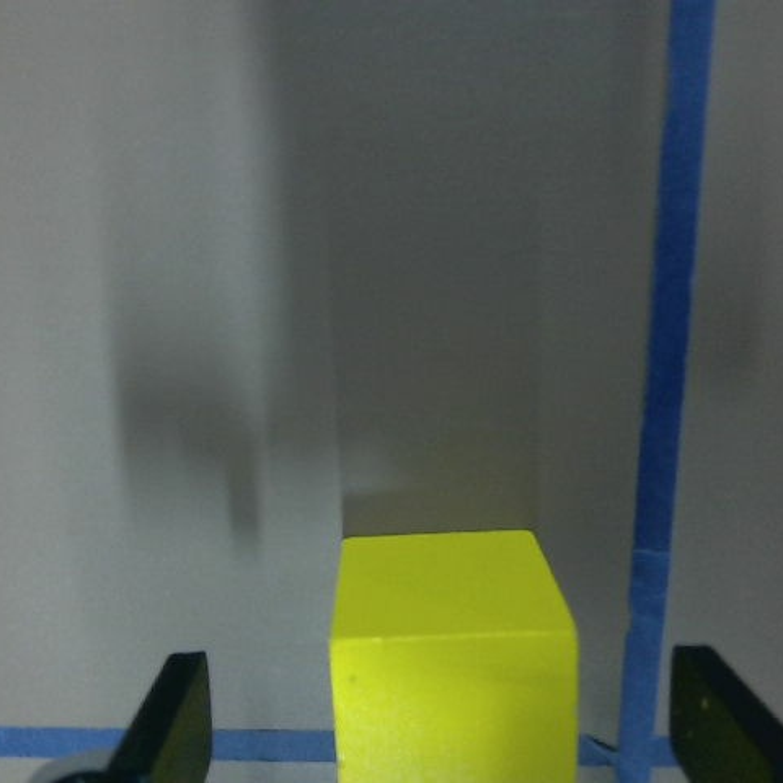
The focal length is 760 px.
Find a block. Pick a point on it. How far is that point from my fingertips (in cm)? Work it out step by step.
Where the fingertips would meet: at (435, 665), depth ≈ 16.0 cm
Block: at (454, 648), depth ≈ 15.0 cm
Ahead = object depth − fingertip depth = 15.0 − 16.0 = -1.0 cm
Right of the fingertips ≈ 0.3 cm
Down from the fingertips ≈ -0.7 cm
Total distance = √(ahead² + right² + down²) = √((-1.0)² + 0.3² + (-0.7)²) = 1.3 cm
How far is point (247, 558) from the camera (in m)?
0.199
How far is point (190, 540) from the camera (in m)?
0.198
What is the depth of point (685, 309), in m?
0.182
